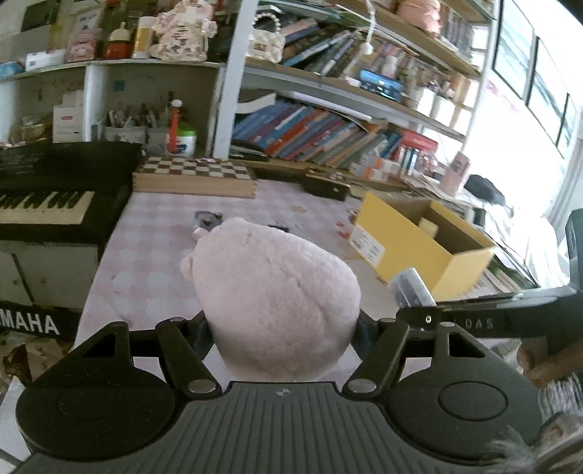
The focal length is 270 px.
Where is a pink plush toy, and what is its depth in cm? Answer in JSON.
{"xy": [273, 288], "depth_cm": 10.7}
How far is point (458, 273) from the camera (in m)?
0.38
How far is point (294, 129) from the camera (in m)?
0.79
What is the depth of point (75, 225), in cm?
37.5
